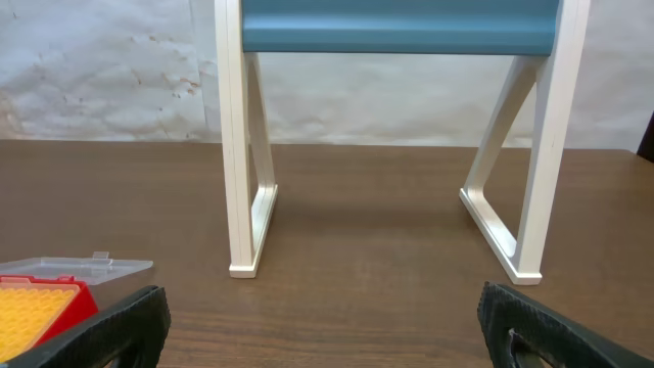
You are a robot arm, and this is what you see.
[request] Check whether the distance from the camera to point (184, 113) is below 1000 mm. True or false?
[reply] True.
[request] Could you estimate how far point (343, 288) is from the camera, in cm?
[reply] ~33.4 cm.
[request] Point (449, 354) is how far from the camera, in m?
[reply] ~0.274 m.
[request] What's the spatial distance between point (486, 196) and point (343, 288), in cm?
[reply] ~27.8 cm.
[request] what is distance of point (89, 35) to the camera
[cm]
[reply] ~56.0 cm.
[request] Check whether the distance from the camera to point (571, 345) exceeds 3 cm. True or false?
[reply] True.
